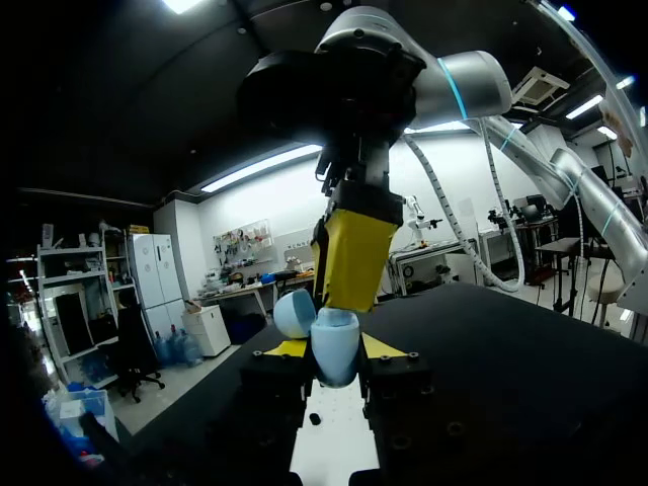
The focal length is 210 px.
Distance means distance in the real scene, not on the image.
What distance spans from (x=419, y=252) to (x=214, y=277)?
121.62 inches

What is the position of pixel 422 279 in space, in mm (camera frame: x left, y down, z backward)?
(-1139, 343, -2752)

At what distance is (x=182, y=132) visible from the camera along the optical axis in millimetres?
2244

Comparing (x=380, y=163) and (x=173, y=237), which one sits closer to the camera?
(x=380, y=163)

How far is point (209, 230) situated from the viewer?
11.177 ft

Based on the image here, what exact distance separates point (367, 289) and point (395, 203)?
0.117ft

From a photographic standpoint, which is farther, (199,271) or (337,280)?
(199,271)

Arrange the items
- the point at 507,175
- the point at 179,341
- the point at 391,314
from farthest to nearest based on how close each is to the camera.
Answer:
1. the point at 507,175
2. the point at 179,341
3. the point at 391,314

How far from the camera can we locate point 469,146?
2.807 metres

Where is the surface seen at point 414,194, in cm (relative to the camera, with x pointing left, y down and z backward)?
(-111.0, -88.3, -292.9)

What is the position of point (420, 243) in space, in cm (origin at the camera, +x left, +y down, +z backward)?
(-100.9, -14.0, -251.5)

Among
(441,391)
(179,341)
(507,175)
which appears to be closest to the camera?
(441,391)

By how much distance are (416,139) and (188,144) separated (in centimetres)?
379.6

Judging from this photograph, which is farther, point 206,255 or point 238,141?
point 206,255

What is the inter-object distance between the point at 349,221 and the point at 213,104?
3371mm

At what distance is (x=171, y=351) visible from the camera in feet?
6.305

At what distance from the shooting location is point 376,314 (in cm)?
56.4

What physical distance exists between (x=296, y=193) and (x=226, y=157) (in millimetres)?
1392

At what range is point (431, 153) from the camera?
2.902 meters

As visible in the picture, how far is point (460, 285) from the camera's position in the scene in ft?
1.943

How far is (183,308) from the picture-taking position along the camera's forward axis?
106.02 inches

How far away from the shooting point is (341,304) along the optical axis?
0.081 meters

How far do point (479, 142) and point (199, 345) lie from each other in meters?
5.306
